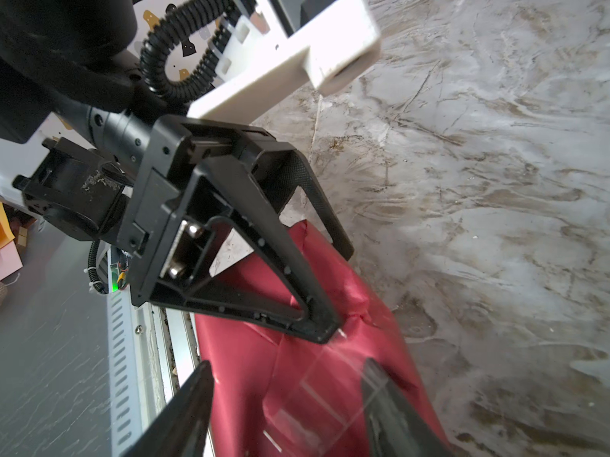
**Is the distance from the camera to pixel (x=591, y=165) greater than the distance to pixel (x=117, y=363)? Reply YES or NO.**
NO.

**Is pixel (x=492, y=379) at less than 9 centimeters from the camera? Reply YES or NO.**
NO.

**What distance separates pixel (x=492, y=379) from pixel (x=446, y=334) in cm? No need to be exact. Reply in plain English.**
approx 3 centimeters

**Give me the depth of pixel (x=151, y=208). (in cm) No need to be exact. Reply in plain English.**
10 centimeters, roughly.

